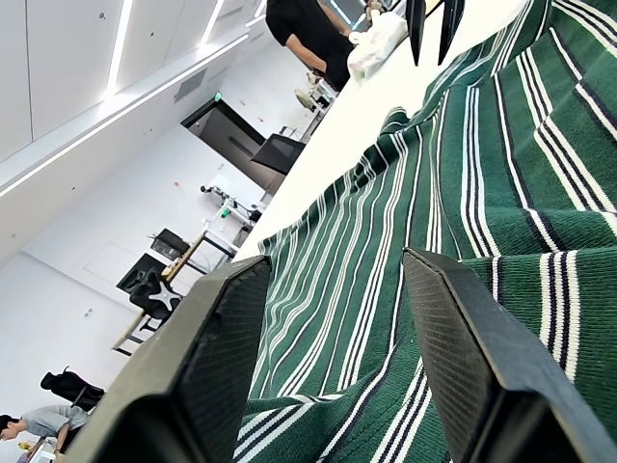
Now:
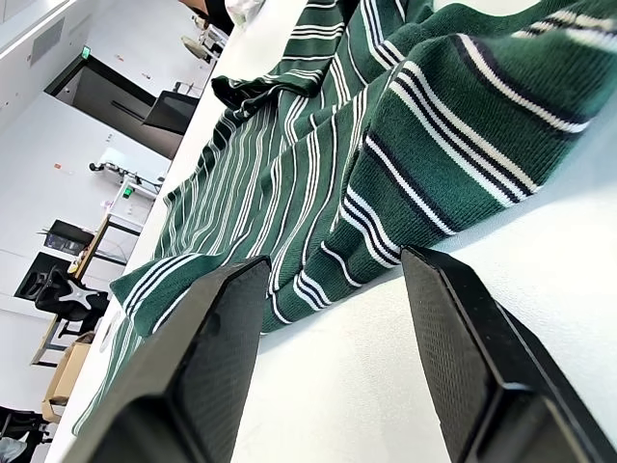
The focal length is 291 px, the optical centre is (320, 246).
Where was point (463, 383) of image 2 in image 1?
on the gripper
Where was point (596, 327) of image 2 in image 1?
out of view
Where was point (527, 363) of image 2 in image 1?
on the gripper
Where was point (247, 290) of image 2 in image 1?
on the gripper
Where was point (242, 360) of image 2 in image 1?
on the gripper
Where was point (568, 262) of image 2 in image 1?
out of view
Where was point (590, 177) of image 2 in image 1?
out of view
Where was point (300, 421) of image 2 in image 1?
out of view
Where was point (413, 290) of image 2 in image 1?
on the gripper
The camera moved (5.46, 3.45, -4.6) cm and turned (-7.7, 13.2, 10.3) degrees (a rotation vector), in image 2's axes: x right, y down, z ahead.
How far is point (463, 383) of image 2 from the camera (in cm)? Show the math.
Match in image 1: it moves with the camera, so can't triangulate
Depth by eye ≈ 6.0 cm
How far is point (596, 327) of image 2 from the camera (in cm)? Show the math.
Match in image 1: out of view, so can't triangulate
Depth by eye ≈ 6.9 cm
